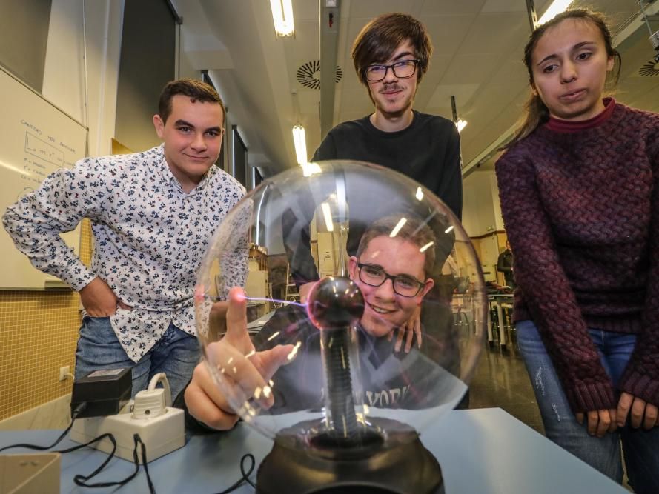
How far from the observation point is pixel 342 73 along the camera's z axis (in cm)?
384

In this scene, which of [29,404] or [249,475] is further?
[29,404]

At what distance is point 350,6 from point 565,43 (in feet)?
8.68

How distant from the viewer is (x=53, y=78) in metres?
1.73

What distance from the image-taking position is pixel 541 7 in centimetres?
306

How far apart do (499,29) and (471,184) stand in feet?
17.3

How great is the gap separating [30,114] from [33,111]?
0.02m

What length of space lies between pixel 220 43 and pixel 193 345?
3.21 m

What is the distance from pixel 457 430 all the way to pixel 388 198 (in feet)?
1.32

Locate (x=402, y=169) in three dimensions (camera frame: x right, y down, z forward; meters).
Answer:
(0.18, -0.19, 0.91)

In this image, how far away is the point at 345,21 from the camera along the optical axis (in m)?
3.11

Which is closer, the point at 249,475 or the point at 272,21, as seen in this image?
the point at 249,475

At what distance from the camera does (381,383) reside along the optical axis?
0.38 m

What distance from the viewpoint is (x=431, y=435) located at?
0.54 m

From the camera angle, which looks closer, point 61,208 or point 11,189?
point 61,208

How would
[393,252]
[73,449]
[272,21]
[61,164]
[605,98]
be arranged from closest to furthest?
[393,252] < [73,449] < [605,98] < [61,164] < [272,21]

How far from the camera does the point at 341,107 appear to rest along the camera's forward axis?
15.0 feet

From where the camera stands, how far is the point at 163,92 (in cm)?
116

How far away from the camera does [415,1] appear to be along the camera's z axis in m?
2.88

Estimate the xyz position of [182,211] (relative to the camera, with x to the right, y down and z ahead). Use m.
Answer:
(-0.45, -0.11, 1.11)

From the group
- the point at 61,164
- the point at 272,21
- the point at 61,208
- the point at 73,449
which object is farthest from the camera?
the point at 272,21

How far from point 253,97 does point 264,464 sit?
14.4ft

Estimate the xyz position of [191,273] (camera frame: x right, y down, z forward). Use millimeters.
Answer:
(-427, 83, 1114)
